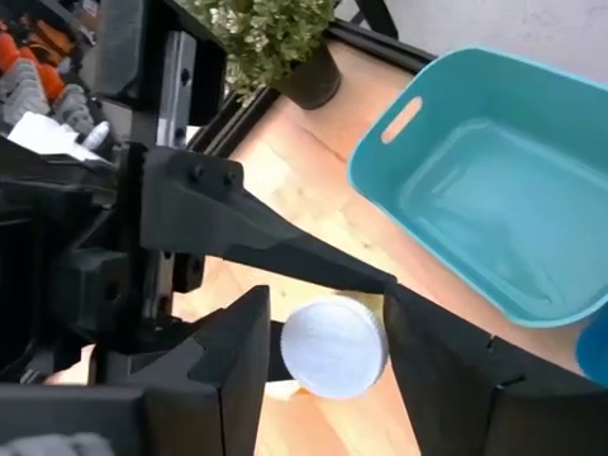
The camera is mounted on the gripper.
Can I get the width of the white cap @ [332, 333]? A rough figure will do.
about 3 centimetres
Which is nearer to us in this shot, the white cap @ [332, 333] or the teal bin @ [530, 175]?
the white cap
